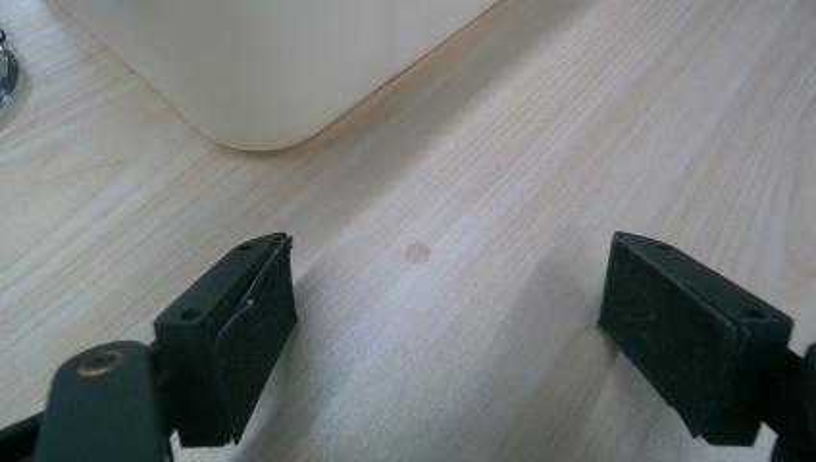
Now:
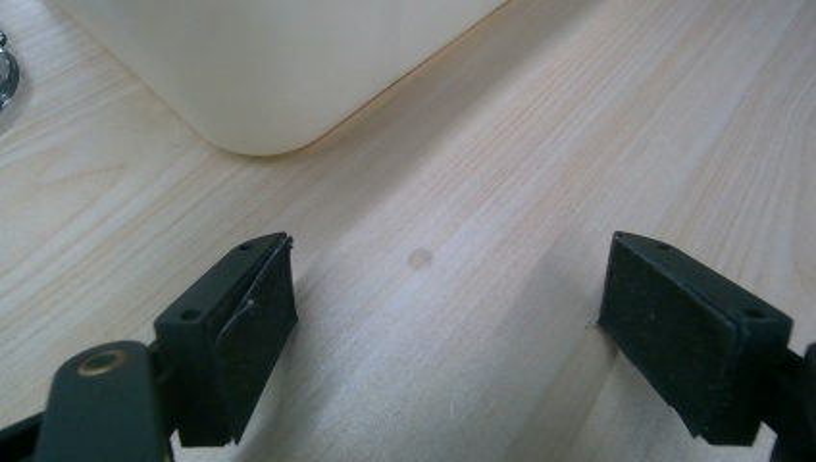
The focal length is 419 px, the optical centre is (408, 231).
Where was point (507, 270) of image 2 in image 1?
[503, 263]
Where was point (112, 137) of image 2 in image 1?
[111, 133]
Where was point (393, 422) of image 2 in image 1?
[391, 413]
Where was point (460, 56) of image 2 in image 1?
[458, 53]
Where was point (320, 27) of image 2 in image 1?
[318, 23]
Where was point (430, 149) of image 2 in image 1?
[427, 144]
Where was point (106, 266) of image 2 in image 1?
[106, 260]
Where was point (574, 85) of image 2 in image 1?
[570, 81]
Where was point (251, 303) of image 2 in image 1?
on the gripper
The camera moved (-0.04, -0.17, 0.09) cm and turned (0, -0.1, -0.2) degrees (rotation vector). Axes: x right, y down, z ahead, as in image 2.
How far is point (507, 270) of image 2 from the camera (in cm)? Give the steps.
Match in image 1: (503, 263)
Lens distortion: small
Corrected for the turn = (503, 263) rotated by (0, 0.1, 0.2) degrees = (504, 263)
Disparity in y = 263 - 270 = -7 px, too small to triangulate
Depth ~ 10.9 cm
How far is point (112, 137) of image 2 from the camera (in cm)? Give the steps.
Match in image 1: (111, 133)
Lens distortion: small
Corrected for the turn = (111, 133) rotated by (0, 0.1, 0.2) degrees = (112, 132)
Disparity in y = 132 - 137 = -5 px, too small to triangulate
Depth ~ 12.8 cm
